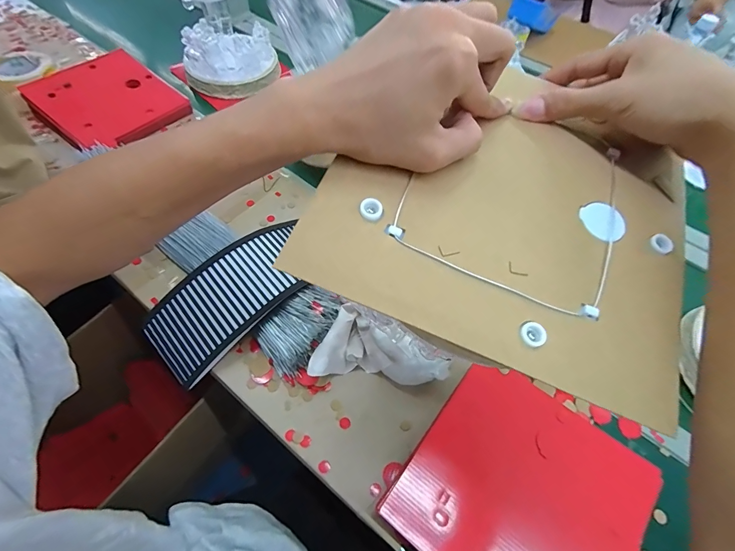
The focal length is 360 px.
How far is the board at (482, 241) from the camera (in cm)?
22.0
